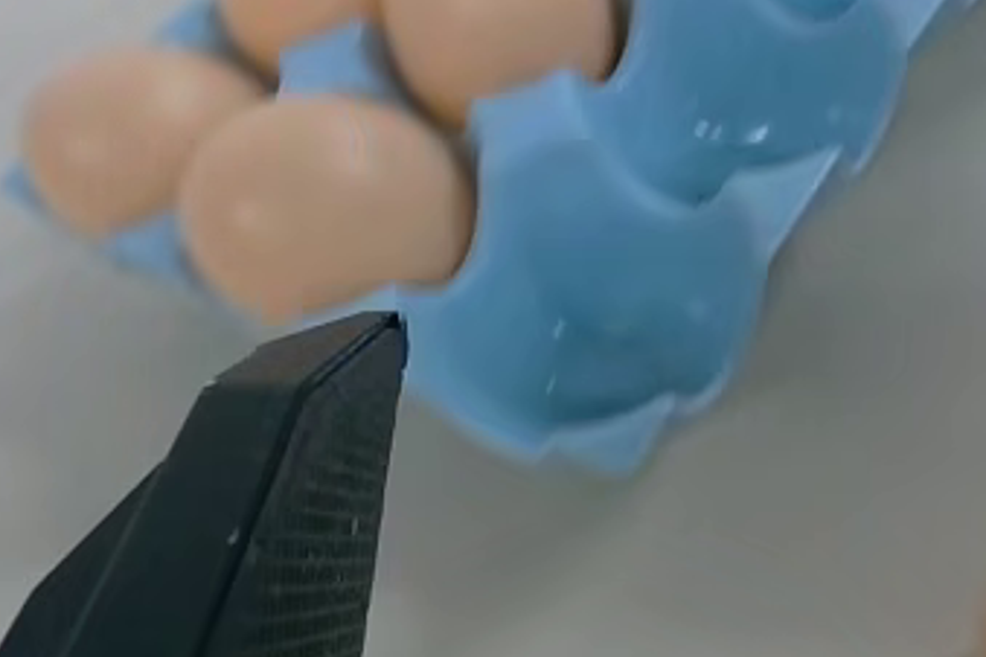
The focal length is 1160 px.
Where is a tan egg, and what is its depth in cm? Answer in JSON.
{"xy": [114, 126], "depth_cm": 20.0}
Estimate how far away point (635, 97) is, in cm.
19.6
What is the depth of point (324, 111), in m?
0.183
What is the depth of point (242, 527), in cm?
6.6
